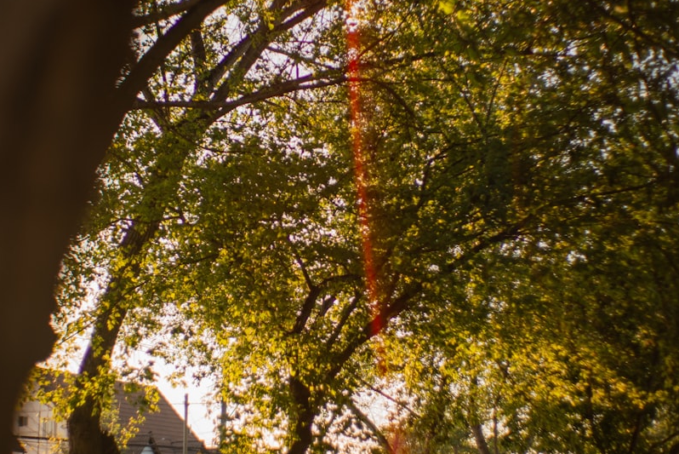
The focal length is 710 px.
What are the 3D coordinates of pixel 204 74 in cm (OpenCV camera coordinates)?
(-248, -280, 1294)

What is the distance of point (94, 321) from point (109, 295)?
1061 millimetres

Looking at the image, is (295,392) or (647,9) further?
(295,392)

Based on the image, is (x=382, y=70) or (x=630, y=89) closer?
(x=630, y=89)

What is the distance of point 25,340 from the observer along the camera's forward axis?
1.79 meters

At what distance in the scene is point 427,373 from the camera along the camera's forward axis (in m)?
13.7

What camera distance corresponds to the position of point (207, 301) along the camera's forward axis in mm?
13331

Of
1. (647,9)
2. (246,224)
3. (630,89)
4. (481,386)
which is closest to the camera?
(647,9)

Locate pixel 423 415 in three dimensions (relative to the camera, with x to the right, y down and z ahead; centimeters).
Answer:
(162, 366, 1407)

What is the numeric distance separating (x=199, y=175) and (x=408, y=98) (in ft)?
12.6

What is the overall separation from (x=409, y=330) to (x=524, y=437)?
13.2 ft

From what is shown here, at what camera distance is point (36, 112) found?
1778 mm

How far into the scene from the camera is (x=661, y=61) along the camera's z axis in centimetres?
770

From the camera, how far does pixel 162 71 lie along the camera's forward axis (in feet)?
39.7

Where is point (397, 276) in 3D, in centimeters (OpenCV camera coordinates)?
(97, 82, 1197)

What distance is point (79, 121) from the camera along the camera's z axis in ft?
6.27

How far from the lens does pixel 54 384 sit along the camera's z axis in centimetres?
1553

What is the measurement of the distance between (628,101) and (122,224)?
9440mm

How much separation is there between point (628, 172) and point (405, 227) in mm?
3289

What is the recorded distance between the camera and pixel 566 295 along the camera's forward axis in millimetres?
11290

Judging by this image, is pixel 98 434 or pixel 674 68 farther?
pixel 98 434

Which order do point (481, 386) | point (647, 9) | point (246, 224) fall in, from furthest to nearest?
point (481, 386), point (246, 224), point (647, 9)

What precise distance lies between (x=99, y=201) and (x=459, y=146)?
6093 millimetres
